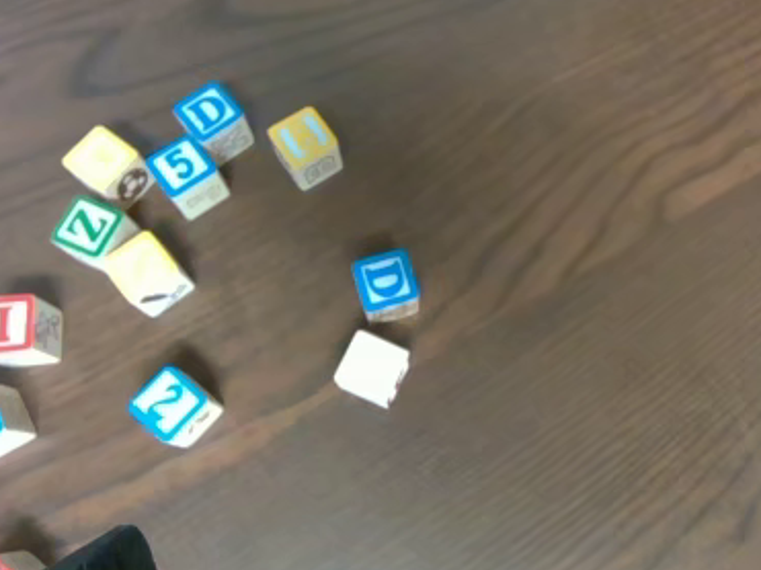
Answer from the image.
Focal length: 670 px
(1) Does the blue-faced cube seen at (175, 409) stay within the width that fits between gripper fingers opened to 0.06 meters?
a: No
b: Yes
Solution: b
(2) In the image, going from the pale yellow-faced cube seen at (306, 148) to the blue-faced cube seen at (175, 409), is the direction up or down?
a: down
b: up
Solution: a
(3) Give the horizontal direction the blue-faced cube seen at (175, 409) has to move in to be centred in the image.
a: right
b: left
Solution: a
